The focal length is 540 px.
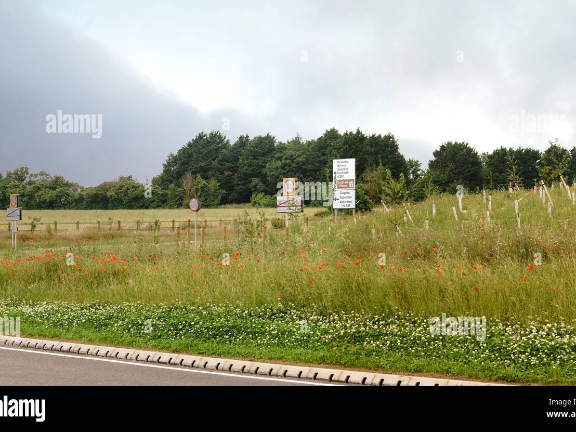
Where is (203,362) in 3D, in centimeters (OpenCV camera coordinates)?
(-140, 241, 895)

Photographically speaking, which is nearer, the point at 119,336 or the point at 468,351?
the point at 468,351

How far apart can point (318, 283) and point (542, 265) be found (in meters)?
5.04

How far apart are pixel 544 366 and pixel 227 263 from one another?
948cm

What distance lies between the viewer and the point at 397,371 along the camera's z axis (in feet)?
26.7

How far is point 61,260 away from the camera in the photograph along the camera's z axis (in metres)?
18.7

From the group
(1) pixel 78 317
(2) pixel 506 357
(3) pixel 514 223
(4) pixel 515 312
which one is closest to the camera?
(2) pixel 506 357

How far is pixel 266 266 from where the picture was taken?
14.3m

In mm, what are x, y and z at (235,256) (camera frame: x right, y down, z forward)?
(-1595, 1225, 16526)

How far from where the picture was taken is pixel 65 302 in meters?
14.8

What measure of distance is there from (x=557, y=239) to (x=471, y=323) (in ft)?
23.2

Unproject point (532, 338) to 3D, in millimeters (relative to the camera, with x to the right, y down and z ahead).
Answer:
(3982, 1989, 8646)

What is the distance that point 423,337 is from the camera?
9.07m

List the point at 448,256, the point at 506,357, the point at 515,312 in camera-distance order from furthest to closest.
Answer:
the point at 448,256 → the point at 515,312 → the point at 506,357

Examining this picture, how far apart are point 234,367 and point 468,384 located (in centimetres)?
357

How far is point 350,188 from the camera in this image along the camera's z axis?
26464mm

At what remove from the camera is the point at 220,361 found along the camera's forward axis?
895 cm

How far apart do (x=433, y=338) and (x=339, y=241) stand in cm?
1043

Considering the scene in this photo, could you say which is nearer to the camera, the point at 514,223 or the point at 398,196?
the point at 514,223

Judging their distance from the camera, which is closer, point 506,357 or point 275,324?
point 506,357

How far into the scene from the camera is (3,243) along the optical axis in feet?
134

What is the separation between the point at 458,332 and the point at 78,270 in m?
12.5

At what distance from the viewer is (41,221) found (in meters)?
60.8
